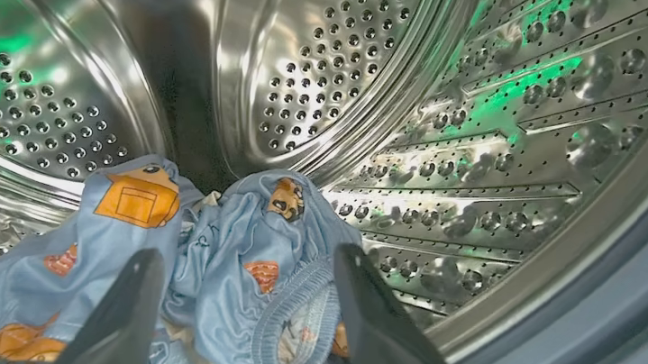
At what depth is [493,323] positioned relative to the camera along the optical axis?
0.170 meters

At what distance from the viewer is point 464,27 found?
0.322m

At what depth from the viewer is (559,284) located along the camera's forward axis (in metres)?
0.159

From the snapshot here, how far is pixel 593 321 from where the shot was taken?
0.146m

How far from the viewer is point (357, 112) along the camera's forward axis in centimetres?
35.9

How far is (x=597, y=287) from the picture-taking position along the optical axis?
0.148 m

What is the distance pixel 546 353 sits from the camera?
0.505 feet

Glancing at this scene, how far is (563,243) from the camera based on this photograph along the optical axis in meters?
0.164

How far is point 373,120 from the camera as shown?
35.9 cm
